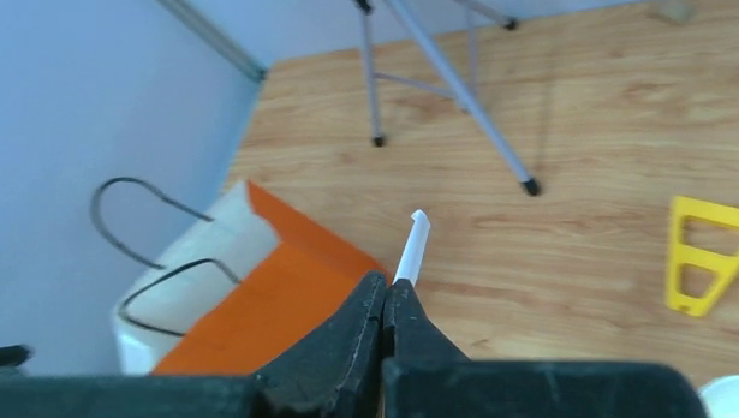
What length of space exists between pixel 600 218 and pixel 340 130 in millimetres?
478

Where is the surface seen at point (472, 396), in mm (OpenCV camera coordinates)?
(7, 12, 32)

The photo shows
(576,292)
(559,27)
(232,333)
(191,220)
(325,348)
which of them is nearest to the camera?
(325,348)

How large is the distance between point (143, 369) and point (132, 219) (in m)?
0.472

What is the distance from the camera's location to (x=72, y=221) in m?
0.881

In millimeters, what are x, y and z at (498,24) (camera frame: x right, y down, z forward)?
(207, -295, 816)

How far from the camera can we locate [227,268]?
0.610 metres

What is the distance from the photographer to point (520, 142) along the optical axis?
70.1cm

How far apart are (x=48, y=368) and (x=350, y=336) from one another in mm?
947

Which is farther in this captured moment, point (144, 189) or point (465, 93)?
point (144, 189)

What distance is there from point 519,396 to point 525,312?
60.4 centimetres

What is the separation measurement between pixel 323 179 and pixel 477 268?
0.337 meters

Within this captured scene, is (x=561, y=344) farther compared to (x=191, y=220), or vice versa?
(x=191, y=220)

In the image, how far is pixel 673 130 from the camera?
59.1 cm

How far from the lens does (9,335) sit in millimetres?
815

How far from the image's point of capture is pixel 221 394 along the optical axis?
0.114 ft

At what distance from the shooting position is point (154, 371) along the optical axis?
0.510m

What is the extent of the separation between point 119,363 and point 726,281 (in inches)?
37.36

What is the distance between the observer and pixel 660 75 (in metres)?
0.629

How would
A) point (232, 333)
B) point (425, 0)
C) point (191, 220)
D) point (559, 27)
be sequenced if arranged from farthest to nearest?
point (191, 220) > point (425, 0) > point (559, 27) > point (232, 333)

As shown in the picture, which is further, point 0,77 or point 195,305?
point 0,77

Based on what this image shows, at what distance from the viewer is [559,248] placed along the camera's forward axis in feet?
1.997

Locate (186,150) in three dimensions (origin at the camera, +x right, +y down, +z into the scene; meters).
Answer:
(-0.356, -0.114, 1.043)
